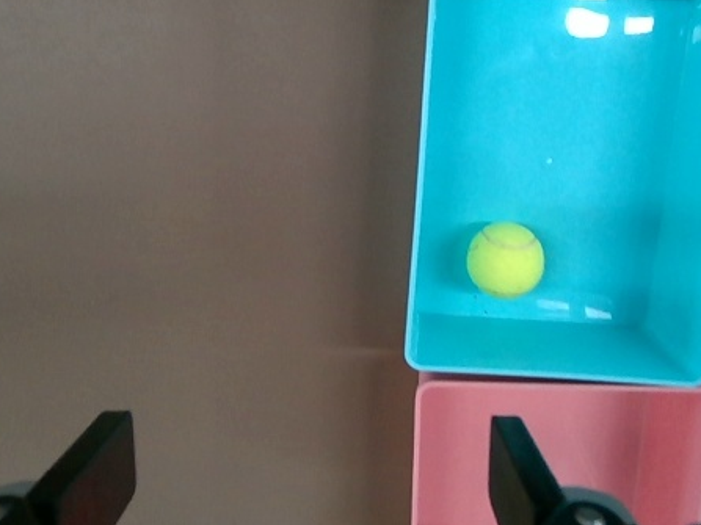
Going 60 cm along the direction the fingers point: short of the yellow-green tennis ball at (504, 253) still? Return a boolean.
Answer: False
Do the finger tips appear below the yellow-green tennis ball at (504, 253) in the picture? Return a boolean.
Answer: True
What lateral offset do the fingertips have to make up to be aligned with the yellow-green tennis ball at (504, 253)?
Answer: Right 13.6 cm
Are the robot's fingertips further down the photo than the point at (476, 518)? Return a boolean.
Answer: False
